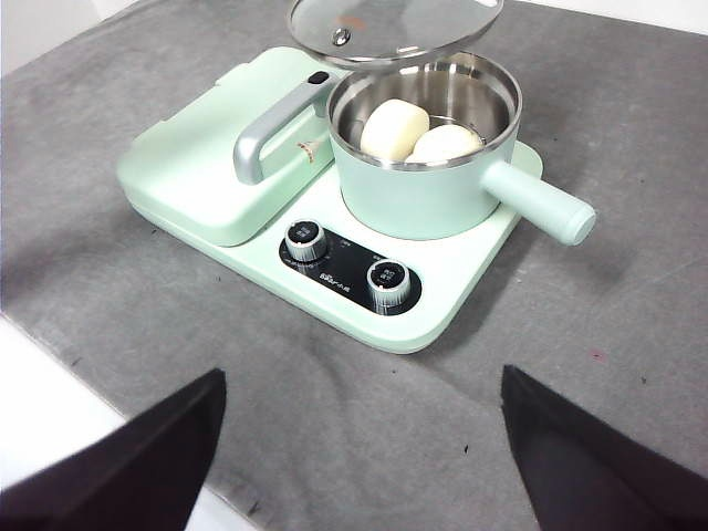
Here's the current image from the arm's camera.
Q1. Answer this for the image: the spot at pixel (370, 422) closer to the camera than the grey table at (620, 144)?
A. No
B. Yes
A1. B

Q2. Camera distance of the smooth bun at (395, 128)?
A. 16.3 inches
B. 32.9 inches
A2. A

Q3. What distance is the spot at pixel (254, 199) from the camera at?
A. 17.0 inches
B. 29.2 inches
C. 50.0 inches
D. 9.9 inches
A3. A

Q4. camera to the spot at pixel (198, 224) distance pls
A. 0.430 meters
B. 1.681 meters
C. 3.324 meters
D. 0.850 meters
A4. A

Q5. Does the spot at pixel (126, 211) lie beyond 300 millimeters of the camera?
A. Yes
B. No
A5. A

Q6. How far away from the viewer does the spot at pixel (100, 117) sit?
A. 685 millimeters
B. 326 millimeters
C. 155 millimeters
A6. A

